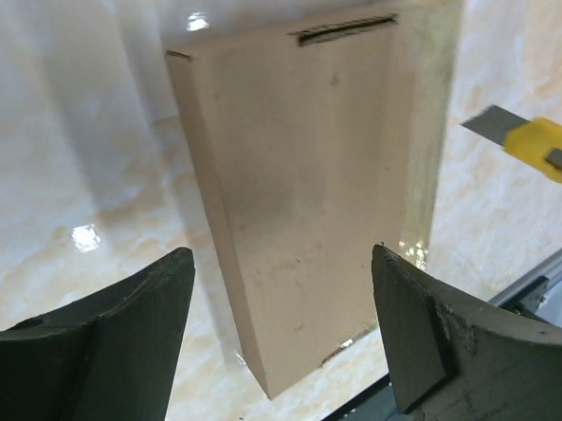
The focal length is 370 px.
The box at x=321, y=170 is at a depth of 16.6 cm.
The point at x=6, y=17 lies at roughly 11.2 cm from the camera.
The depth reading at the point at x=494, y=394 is 6.3 cm.
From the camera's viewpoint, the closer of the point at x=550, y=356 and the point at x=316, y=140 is the point at x=550, y=356.
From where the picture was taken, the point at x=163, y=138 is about 15.4 cm away.
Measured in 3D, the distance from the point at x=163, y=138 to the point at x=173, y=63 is 3.2 cm.
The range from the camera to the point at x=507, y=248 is 42.9 cm.
